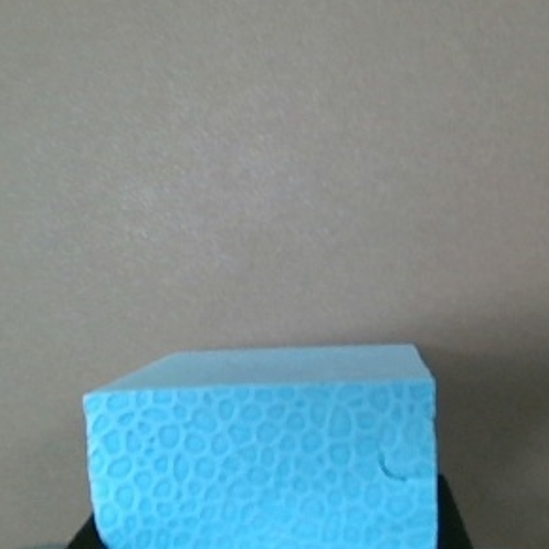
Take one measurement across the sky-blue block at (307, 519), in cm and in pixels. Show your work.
Physical span ≈ 5.9 cm
Opposite edges: (98, 526), (436, 516)
Span in pixels = √((436 - 98)² + (526 - 516)²) = 338 px
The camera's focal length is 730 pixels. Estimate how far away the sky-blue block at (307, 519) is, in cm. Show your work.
Depth = focal length × physical span / span in pixels = 730 × 5.9 / 338 = 12.7 cm
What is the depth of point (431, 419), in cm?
12.4
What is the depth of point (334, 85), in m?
0.186
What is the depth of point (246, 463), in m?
0.124
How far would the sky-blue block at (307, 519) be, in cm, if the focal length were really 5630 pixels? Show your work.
Depth = focal length × physical span / span in pixels = 5630 × 5.9 / 338 = 98.3 cm
